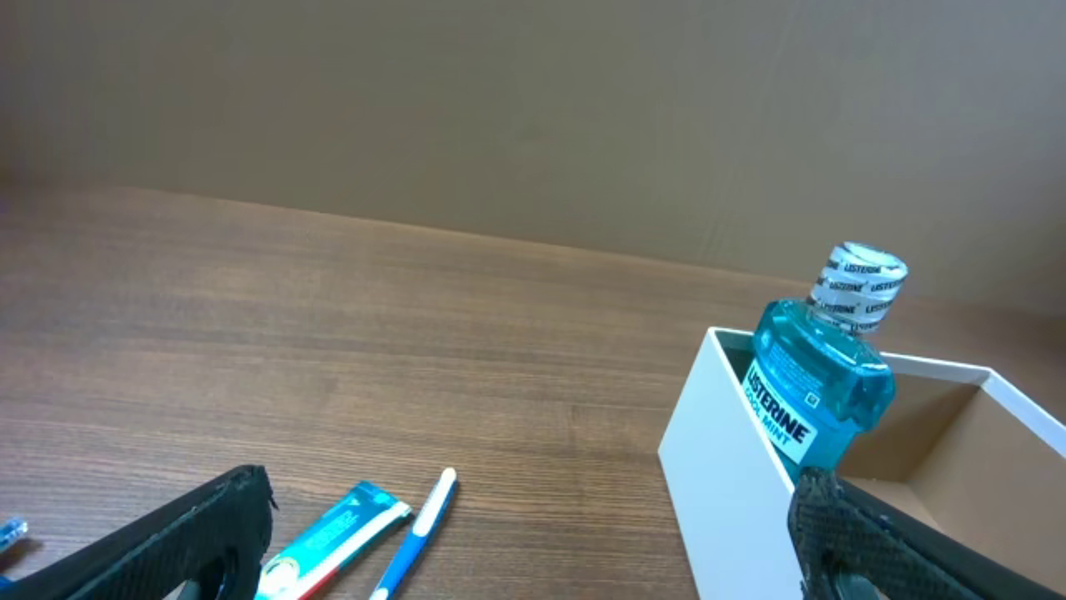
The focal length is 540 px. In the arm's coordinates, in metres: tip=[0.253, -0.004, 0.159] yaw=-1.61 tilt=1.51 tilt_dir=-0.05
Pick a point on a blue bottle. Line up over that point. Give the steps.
Blue bottle: pixel (820, 382)
Spot straight below the gripper: below the image
Gap right in the image ≈ 0.146 m
Gap up in the image ≈ 0.133 m
Image right, in the arm's axes = (cos(yaw), sin(yaw)) = (cos(-1.61), sin(-1.61)) = (-0.039, -0.999)
Image up, in the arm's axes = (-sin(yaw), cos(yaw)) = (0.999, -0.039)
Move = gap right × image right + gap up × image up = 0.146 × (-0.039, -0.999) + 0.133 × (0.999, -0.039) = (0.127, -0.151) m
New position = tip + move = (0.253, -0.004) + (0.127, -0.151) = (0.380, -0.155) m
Length of the move = √(0.127² + (-0.151)²) = 0.197 m
Lined up before the move (within 0.02 m)? 0.197 ≥ 0.02, so no
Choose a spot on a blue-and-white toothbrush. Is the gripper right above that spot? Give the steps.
Blue-and-white toothbrush: pixel (430, 515)
Spot straight below the gripper: below the image
Gap right in the image ≈ -0.023 m
Gap up in the image ≈ 0.119 m
Image right, in the arm's axes = (cos(yaw), sin(yaw)) = (cos(-1.61), sin(-1.61)) = (-0.039, -0.999)
Image up, in the arm's axes = (-sin(yaw), cos(yaw)) = (0.999, -0.039)
Move = gap right × image right + gap up × image up = -0.023 × (-0.039, -0.999) + 0.119 × (0.999, -0.039) = (0.120, 0.018) m
New position = tip + move = (0.253, -0.004) + (0.120, 0.018) = (0.373, 0.014) m
Length of the move = √(0.120² + 0.018²) = 0.121 m
Lined up (within 0.02 m)? 0.121 ≥ 0.02, so no
